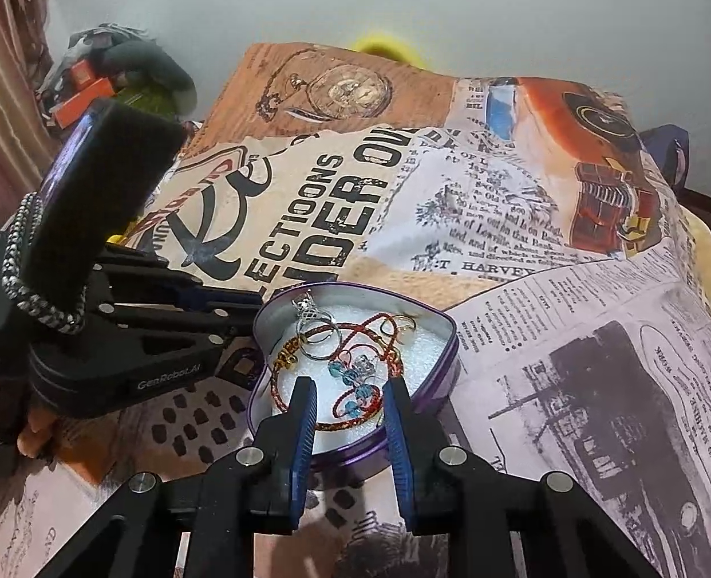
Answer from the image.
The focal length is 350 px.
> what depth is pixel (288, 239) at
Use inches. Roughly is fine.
10 inches
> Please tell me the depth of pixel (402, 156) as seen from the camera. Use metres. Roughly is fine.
0.29 metres
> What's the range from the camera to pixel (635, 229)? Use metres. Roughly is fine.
0.25 metres
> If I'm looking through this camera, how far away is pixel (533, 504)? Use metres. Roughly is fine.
0.06 metres
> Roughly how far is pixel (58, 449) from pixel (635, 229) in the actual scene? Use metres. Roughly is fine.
0.47 metres
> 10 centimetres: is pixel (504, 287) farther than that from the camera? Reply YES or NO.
YES
